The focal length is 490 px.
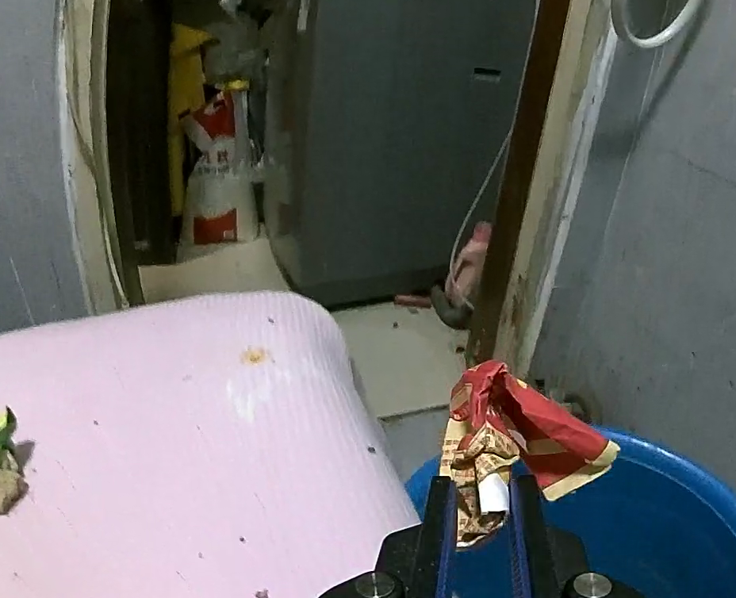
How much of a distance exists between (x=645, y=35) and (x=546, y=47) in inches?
6.69

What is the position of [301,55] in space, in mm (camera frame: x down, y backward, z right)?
(-517, -941, -163)

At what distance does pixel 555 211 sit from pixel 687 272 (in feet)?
0.808

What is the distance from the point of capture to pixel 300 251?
1102 millimetres

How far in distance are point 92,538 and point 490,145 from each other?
1.118m

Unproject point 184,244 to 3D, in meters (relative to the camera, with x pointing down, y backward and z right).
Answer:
(-0.189, -1.523, -0.610)

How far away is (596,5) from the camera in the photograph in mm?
592

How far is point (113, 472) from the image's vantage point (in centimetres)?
17.8

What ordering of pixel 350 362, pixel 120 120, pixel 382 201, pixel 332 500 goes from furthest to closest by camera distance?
1. pixel 382 201
2. pixel 120 120
3. pixel 350 362
4. pixel 332 500

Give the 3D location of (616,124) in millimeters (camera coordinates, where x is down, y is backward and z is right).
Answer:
(-306, -696, 392)

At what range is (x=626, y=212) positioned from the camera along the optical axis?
0.750 meters

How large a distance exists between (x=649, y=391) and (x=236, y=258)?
1.193 metres

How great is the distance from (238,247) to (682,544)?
4.769ft

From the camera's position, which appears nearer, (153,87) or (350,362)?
(350,362)

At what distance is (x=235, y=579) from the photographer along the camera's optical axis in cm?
13.9

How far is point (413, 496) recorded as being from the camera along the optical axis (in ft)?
0.918

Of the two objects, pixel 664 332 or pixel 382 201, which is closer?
pixel 664 332

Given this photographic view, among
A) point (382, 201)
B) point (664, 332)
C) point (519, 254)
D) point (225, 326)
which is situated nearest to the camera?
point (225, 326)

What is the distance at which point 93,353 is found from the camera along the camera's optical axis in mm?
250

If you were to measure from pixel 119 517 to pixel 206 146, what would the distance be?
4.687 ft

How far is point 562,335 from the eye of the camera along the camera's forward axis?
92.2cm

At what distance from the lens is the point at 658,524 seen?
0.302m

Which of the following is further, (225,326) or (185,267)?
(185,267)
